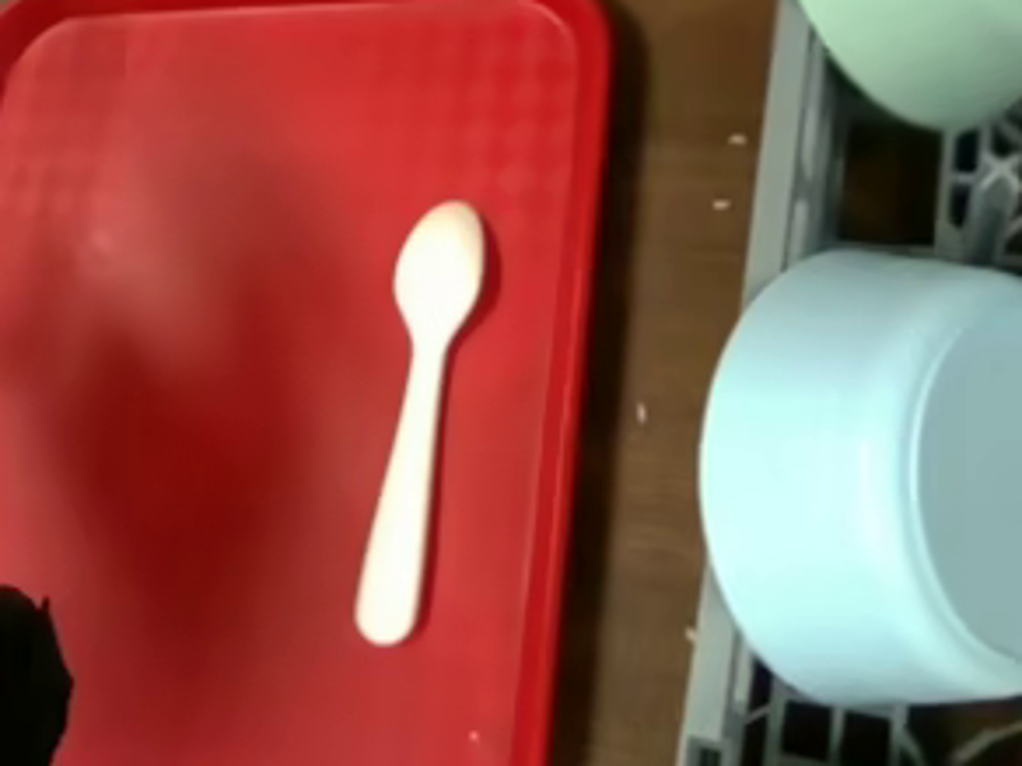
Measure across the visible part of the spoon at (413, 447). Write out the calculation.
Real size ~ 15.8 cm
Endpoints: (385, 646), (449, 200)
Size in pixels = sqrt((449 - 385)**2 + (646 - 200)**2) = 451 px
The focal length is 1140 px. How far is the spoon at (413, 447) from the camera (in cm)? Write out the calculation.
Depth = focal length * real size / size in pixels = 1140 * 15.8 / 451 = 39.9 cm
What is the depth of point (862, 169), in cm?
39.4
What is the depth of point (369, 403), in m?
0.416
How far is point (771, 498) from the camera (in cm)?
25.5
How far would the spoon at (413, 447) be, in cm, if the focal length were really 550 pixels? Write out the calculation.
Depth = focal length * real size / size in pixels = 550 * 15.8 / 451 = 19.3 cm
